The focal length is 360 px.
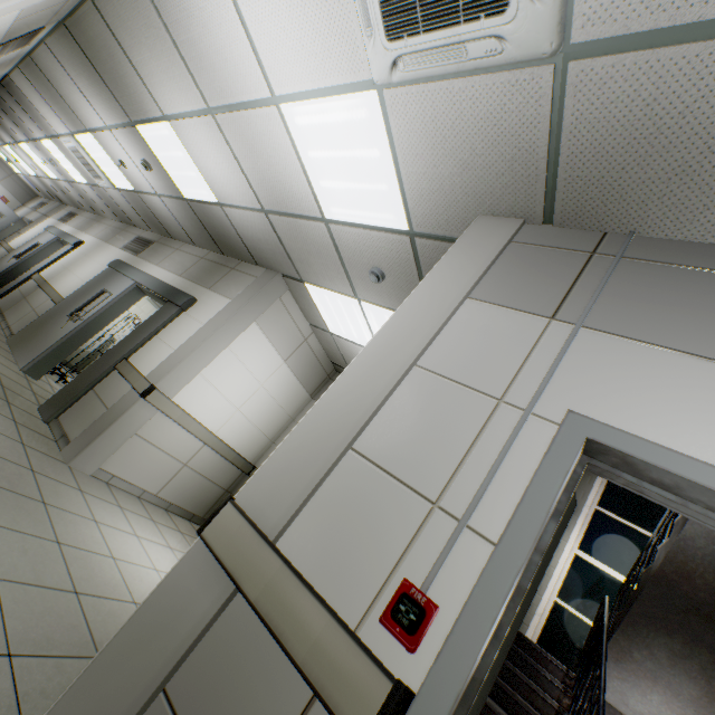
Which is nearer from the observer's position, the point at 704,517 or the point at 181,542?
the point at 704,517

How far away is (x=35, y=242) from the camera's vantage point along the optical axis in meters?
10.1

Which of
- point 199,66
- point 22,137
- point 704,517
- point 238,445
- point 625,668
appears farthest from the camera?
point 22,137

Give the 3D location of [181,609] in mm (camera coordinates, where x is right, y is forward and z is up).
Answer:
(-641, 1303, -918)

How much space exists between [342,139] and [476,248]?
1.30 meters

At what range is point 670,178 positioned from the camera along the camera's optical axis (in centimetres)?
155

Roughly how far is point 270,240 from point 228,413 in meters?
2.51

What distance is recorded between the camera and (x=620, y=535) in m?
6.16

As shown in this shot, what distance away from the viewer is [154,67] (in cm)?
333

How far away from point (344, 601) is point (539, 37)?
89.1 inches

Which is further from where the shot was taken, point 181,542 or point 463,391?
point 181,542

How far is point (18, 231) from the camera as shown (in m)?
12.0

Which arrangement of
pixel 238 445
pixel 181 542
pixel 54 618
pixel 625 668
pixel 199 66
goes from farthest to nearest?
pixel 238 445 → pixel 181 542 → pixel 625 668 → pixel 199 66 → pixel 54 618

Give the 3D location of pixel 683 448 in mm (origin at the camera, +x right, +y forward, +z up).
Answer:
(1057, 1160, -295)

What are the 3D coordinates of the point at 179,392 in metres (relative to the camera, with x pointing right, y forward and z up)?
(-2.25, 4.51, -0.44)

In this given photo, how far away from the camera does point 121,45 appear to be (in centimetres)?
343

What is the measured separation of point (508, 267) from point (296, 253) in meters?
2.86

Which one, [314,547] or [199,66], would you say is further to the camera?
[199,66]

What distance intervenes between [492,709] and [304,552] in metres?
3.28

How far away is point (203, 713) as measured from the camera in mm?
1110

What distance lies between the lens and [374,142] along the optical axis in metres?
2.39

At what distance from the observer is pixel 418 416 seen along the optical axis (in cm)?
154

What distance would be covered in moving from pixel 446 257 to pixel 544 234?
55 cm
